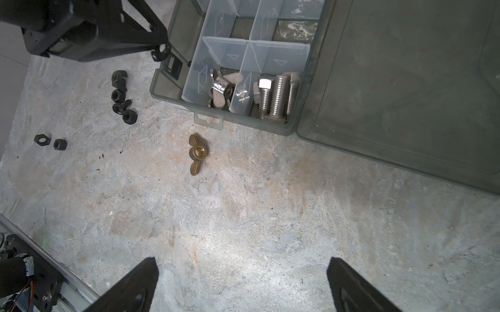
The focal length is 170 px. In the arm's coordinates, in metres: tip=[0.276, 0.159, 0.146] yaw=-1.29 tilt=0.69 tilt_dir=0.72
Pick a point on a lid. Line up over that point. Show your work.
Lid: pixel (401, 104)
Where the gripper would land: (275, 224)
Error right in the image ~ 0.140 m
Error up in the image ~ 0.125 m
Image right, in the arm's axes = (cos(yaw), sin(yaw)) = (cos(-1.29), sin(-1.29)) = (0.277, -0.961)
Image up, in the arm's axes = (-sin(yaw), cos(yaw)) = (0.961, 0.277)
Move = error right * image right + error up * image up = 0.140 * (0.277, -0.961) + 0.125 * (0.961, 0.277) = (0.159, -0.100) m
Target = tip + move = (0.276, 0.159) + (0.159, -0.100) = (0.435, 0.059) m
Length of the move = sqrt(0.159**2 + (-0.100)**2) = 0.188 m
Lined up already (within 0.02 m)? 0.188 >= 0.02, so no
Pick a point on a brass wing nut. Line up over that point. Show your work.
Brass wing nut: pixel (198, 152)
Where the gripper would land: (275, 224)
Error right in the image ~ -0.110 m
Error up in the image ~ 0.093 m
Image right, in the arm's axes = (cos(yaw), sin(yaw)) = (cos(-1.29), sin(-1.29)) = (0.277, -0.961)
Image up, in the arm's axes = (-sin(yaw), cos(yaw)) = (0.961, 0.277)
Move = error right * image right + error up * image up = -0.110 * (0.277, -0.961) + 0.093 * (0.961, 0.277) = (0.059, 0.131) m
Target = tip + move = (0.276, 0.159) + (0.059, 0.131) = (0.335, 0.290) m
Length of the move = sqrt(0.059**2 + 0.131**2) = 0.144 m
Lined up already (within 0.02 m)? 0.144 >= 0.02, so no
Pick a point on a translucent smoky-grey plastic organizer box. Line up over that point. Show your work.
Translucent smoky-grey plastic organizer box: pixel (254, 37)
Where the gripper would land: (275, 224)
Error right in the image ~ -0.009 m
Error up in the image ~ 0.198 m
Image right, in the arm's axes = (cos(yaw), sin(yaw)) = (cos(-1.29), sin(-1.29)) = (0.277, -0.961)
Image up, in the arm's axes = (-sin(yaw), cos(yaw)) = (0.961, 0.277)
Move = error right * image right + error up * image up = -0.009 * (0.277, -0.961) + 0.198 * (0.961, 0.277) = (0.188, 0.063) m
Target = tip + move = (0.276, 0.159) + (0.188, 0.063) = (0.464, 0.222) m
Length of the move = sqrt(0.188**2 + 0.063**2) = 0.198 m
Lined up already (within 0.02 m)? 0.198 >= 0.02, so no
